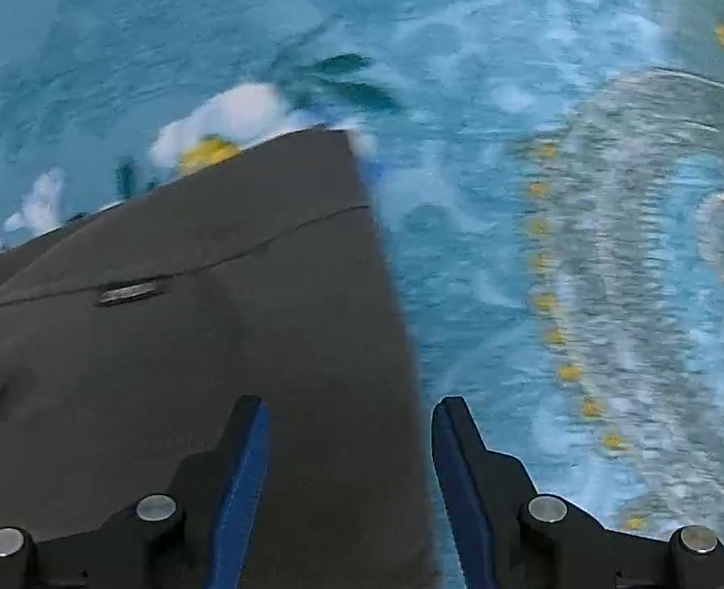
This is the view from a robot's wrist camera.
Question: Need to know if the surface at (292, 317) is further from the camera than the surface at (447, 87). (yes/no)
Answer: No

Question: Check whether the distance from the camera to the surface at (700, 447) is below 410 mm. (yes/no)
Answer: Yes

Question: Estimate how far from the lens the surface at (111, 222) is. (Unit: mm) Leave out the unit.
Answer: 192

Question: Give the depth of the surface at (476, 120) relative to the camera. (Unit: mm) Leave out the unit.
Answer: 196

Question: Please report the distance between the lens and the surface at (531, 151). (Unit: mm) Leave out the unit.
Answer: 192

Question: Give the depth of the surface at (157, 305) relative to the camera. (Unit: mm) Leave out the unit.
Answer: 180

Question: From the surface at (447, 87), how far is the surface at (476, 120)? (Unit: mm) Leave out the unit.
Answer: 19

